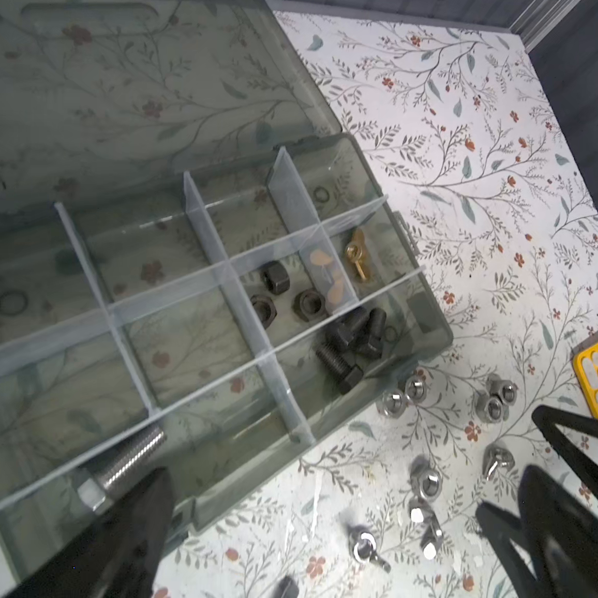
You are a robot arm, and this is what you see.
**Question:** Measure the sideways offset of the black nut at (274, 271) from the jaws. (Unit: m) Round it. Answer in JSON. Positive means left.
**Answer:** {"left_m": 0.05}

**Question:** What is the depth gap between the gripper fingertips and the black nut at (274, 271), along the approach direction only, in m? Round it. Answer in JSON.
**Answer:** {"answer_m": 0.19}

